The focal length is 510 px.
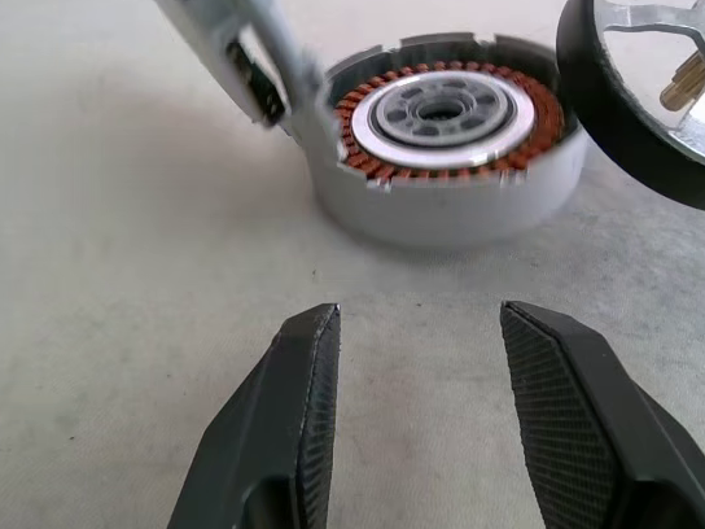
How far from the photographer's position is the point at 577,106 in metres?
0.133

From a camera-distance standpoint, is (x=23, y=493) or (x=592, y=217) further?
(x=592, y=217)

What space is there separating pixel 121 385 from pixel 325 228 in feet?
0.238

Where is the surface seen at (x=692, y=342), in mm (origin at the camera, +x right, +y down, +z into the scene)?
(87, 20, 127)

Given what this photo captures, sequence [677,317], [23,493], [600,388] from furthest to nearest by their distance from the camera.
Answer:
[677,317] > [23,493] > [600,388]

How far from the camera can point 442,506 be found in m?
0.102

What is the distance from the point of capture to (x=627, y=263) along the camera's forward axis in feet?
0.481

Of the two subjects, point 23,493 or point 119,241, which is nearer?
point 23,493

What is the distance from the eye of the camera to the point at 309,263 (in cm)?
15.1

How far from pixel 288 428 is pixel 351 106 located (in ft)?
0.423

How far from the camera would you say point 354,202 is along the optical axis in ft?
0.496

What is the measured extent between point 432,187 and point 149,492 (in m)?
0.099

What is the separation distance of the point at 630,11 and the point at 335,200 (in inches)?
3.70

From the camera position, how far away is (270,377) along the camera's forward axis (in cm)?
7.2

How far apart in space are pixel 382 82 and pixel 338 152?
50 mm

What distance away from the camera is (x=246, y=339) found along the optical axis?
134mm

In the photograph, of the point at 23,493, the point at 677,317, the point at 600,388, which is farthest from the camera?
the point at 677,317

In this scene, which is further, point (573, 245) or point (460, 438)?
point (573, 245)

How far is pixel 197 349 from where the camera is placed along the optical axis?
0.434ft

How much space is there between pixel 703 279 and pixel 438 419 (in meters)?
0.091

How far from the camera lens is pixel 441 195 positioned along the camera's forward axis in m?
0.138

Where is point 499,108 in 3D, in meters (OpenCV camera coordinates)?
(0.046, -0.049, 0.159)

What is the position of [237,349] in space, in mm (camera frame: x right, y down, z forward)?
(-30, 22, 132)
